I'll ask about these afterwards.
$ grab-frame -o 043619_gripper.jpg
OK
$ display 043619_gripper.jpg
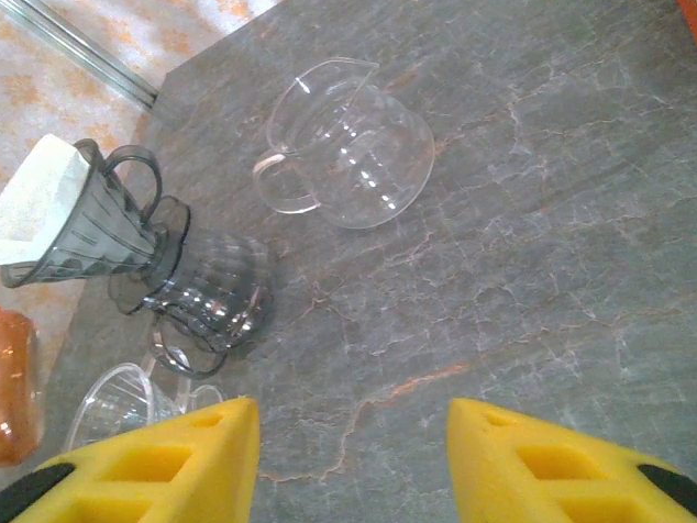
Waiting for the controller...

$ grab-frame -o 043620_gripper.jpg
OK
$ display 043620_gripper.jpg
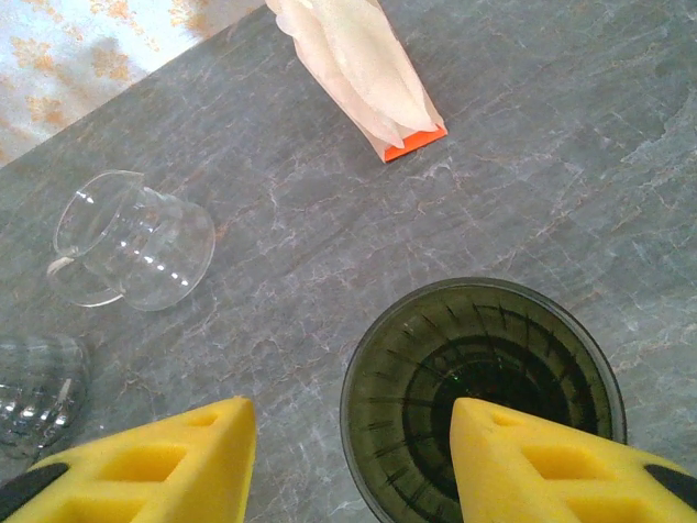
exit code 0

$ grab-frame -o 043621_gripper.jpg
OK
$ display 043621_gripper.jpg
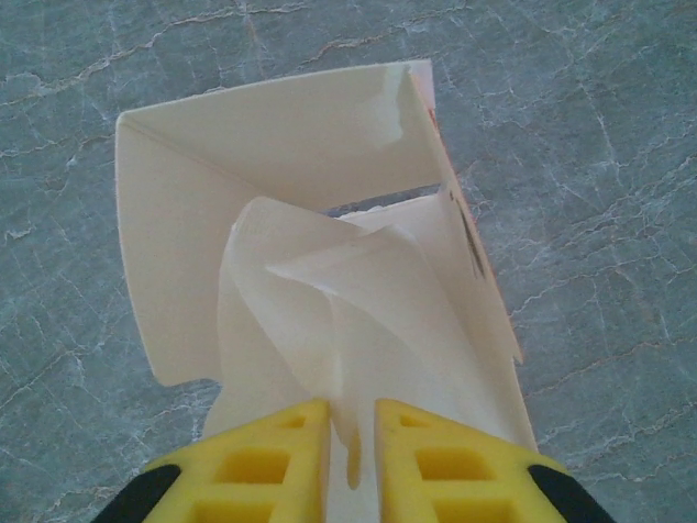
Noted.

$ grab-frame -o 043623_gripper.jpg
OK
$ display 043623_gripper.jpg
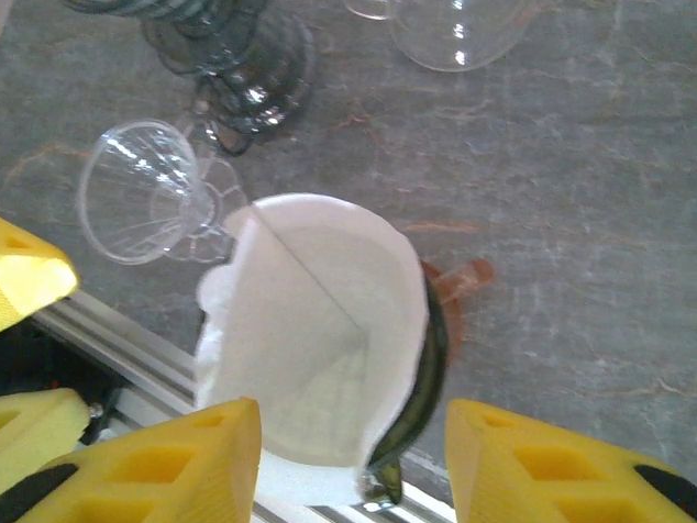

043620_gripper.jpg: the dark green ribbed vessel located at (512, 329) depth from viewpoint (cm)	18
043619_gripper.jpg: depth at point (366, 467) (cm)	27
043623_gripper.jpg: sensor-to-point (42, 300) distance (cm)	13
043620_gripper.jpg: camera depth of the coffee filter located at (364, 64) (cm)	29
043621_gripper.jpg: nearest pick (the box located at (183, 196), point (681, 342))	box located at (183, 196)
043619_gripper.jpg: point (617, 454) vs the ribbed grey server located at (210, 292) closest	point (617, 454)
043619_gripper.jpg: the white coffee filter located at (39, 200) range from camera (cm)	25
